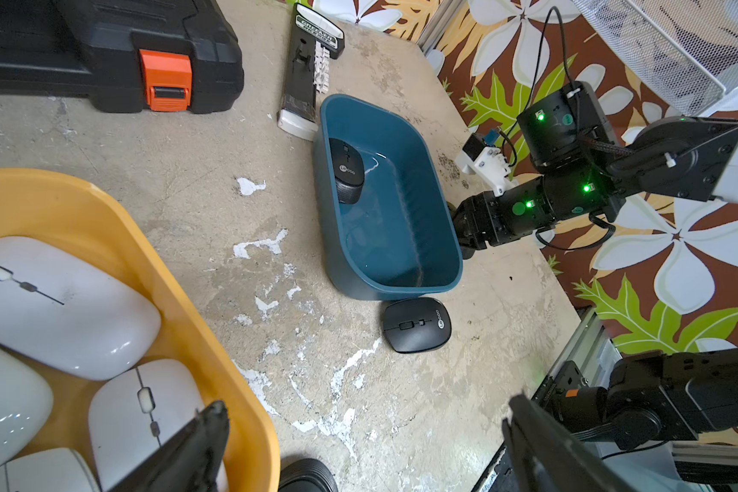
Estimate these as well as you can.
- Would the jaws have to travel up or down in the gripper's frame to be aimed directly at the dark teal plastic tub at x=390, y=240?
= down
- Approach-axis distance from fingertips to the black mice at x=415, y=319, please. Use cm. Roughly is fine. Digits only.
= 20
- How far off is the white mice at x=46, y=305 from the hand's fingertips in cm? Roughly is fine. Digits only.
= 21
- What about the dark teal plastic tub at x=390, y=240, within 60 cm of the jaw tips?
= Yes.
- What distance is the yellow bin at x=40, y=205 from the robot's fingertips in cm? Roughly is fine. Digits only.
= 24
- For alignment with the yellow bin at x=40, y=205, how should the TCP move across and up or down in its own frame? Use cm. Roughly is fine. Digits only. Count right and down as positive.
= -21, -3
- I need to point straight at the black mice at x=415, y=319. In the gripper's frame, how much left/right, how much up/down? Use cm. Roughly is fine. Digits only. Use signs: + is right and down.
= 5, 12
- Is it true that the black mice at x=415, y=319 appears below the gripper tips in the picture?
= No.
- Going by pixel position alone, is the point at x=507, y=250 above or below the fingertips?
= Above.
